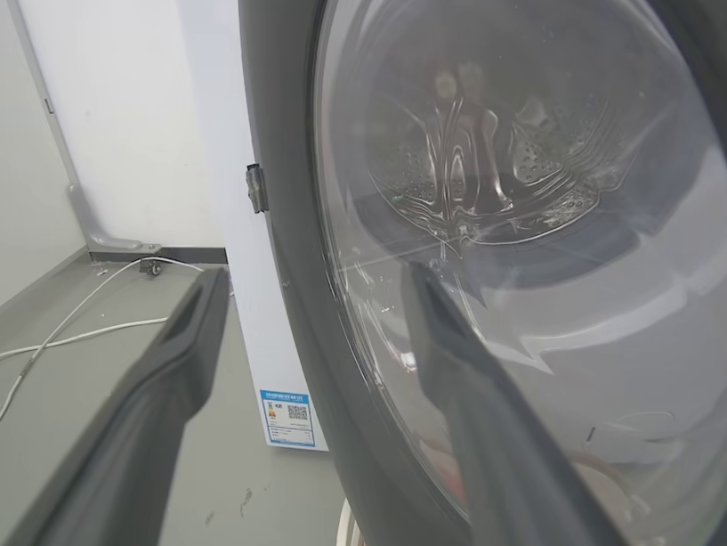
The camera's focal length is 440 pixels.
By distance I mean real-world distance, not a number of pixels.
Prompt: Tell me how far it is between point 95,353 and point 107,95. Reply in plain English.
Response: Taking depth into account, point 95,353 and point 107,95 are 0.615 meters apart.

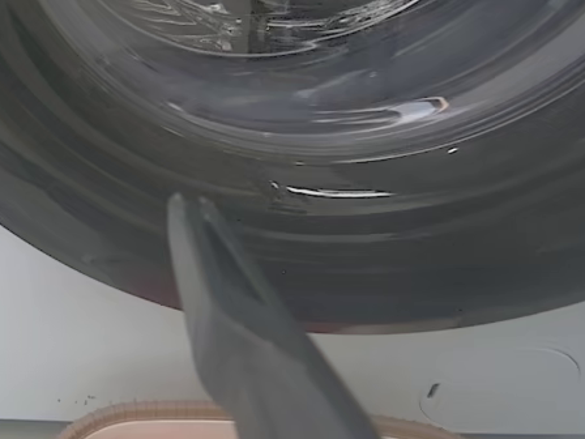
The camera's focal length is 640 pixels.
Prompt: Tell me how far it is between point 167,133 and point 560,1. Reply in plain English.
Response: Taking depth into account, point 167,133 and point 560,1 are 0.213 meters apart.

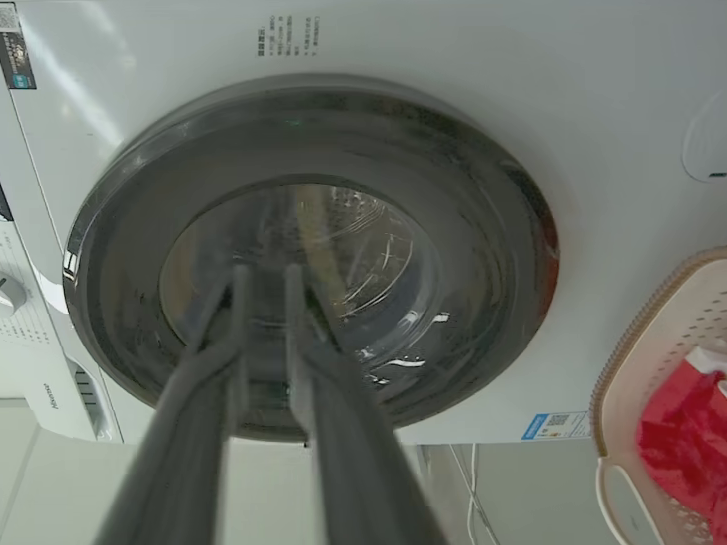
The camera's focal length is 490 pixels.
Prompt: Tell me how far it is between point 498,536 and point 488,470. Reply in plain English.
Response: Taking depth into account, point 498,536 and point 488,470 are 0.145 meters apart.

